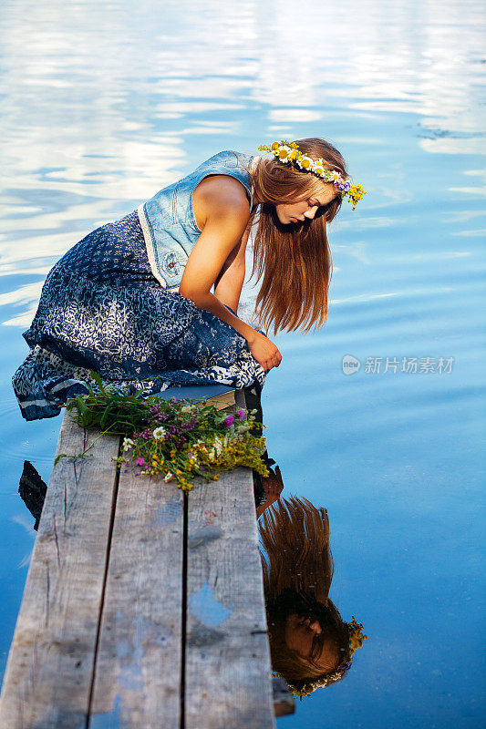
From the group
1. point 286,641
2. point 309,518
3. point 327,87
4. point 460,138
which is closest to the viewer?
point 286,641

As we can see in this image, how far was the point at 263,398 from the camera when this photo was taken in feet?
15.5

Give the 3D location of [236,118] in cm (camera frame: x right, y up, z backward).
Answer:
(-8, 315, -1079)

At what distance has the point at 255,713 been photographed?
6.48 feet

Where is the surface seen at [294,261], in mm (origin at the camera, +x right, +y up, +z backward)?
(266, 539, -4387)

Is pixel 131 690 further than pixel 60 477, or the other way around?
pixel 60 477

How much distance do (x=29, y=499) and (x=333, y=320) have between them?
264cm

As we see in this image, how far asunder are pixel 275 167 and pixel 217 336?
2.85 feet

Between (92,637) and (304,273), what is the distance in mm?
2624

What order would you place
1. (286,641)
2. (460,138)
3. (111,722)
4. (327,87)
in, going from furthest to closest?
(327,87), (460,138), (286,641), (111,722)

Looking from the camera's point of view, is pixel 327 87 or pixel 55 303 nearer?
pixel 55 303

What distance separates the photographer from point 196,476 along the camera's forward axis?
3006mm

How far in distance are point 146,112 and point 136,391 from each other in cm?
864

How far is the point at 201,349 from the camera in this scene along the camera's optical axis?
3.92 metres

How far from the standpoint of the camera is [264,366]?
13.5ft

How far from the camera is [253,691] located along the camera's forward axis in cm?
203

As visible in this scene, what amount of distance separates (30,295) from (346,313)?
223cm

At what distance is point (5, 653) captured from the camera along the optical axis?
2852mm

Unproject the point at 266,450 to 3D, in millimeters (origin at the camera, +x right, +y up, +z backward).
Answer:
(118, -430, -4203)

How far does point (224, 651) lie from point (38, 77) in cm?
1314

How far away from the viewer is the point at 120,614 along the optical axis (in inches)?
89.9

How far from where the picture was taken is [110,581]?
95.1 inches

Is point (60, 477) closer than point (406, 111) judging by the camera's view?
Yes
